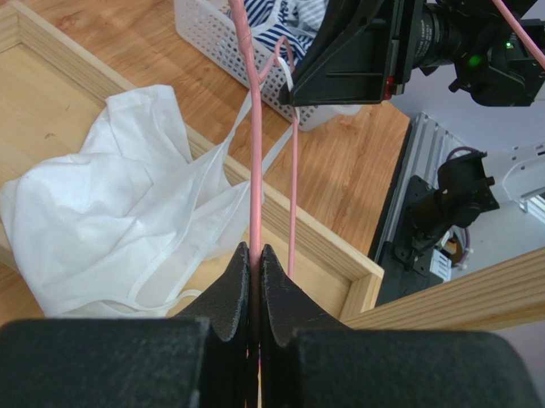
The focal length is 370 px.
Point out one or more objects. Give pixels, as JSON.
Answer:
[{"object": "hanger", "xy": [256, 187]}]

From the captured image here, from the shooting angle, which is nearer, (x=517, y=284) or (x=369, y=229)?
(x=517, y=284)

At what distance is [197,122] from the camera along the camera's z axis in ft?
1.75

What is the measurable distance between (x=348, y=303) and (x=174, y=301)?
0.23m

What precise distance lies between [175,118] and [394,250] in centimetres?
38.0

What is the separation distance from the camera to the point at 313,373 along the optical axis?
0.03 meters

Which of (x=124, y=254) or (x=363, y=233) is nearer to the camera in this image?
(x=124, y=254)

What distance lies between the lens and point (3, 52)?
0.44m

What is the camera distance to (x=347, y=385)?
0.03 metres

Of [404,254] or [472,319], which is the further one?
[404,254]

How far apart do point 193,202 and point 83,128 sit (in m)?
0.18

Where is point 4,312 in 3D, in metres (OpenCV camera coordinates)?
(-0.247, 0.100, 0.325)

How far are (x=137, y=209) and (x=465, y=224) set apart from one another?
47.2 cm

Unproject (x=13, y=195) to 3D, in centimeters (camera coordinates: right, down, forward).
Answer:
(-24.4, -0.8, 33.5)

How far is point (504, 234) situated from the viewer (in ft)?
2.48

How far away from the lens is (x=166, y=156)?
463mm

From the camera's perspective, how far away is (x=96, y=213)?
369 mm

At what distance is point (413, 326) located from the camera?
12.45 inches
